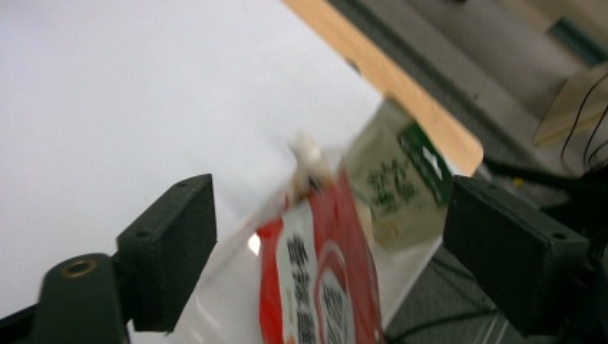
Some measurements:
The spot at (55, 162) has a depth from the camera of 31.1 centimeters.
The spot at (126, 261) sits 6.5 centimeters from the camera.
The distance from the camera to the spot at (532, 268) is 6.6 centimeters.
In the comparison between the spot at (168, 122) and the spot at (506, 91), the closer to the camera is the spot at (168, 122).
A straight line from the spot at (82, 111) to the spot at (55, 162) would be 6.4 centimeters long.
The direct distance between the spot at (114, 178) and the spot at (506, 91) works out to 167.7 centimeters.
